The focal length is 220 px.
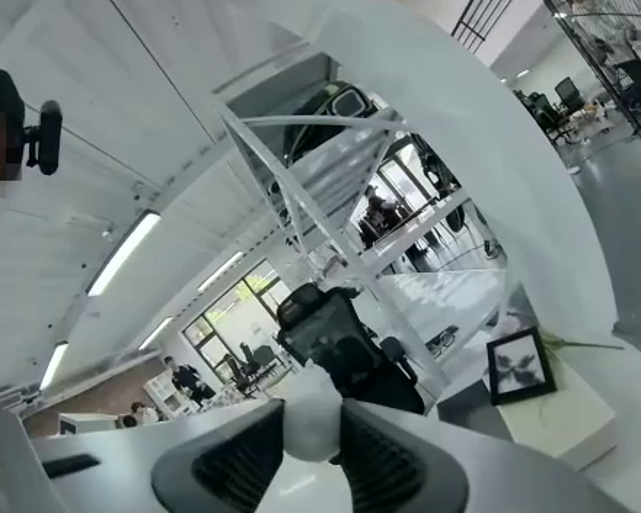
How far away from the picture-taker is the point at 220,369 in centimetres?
393.1

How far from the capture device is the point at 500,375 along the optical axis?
0.306m

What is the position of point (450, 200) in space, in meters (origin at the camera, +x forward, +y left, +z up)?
(0.733, -0.469, 0.214)

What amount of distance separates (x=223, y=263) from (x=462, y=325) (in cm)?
427.5

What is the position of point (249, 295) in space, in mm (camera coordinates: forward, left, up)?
(4328, 1461, -775)

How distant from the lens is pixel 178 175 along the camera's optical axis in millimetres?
2102

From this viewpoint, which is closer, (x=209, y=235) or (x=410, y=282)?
(x=410, y=282)

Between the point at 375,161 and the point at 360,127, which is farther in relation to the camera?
the point at 375,161

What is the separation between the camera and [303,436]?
0.085 m

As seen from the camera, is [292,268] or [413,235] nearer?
[413,235]

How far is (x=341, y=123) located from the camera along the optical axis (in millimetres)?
731

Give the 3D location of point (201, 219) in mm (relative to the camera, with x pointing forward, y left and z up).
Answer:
(3025, 1744, 587)

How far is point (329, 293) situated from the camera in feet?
4.304

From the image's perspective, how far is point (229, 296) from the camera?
429.3cm

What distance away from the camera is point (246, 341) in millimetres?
4134

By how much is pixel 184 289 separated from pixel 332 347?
12.964 ft

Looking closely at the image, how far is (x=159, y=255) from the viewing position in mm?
2800

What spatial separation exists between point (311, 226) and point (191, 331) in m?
4.087

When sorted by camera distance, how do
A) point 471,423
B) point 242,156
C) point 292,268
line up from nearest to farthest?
point 471,423 → point 242,156 → point 292,268

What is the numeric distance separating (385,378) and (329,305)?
1.775 ft

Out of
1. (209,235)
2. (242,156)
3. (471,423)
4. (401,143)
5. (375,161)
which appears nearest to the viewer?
(471,423)

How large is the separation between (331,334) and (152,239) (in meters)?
2.645

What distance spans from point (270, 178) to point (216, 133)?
119.2cm
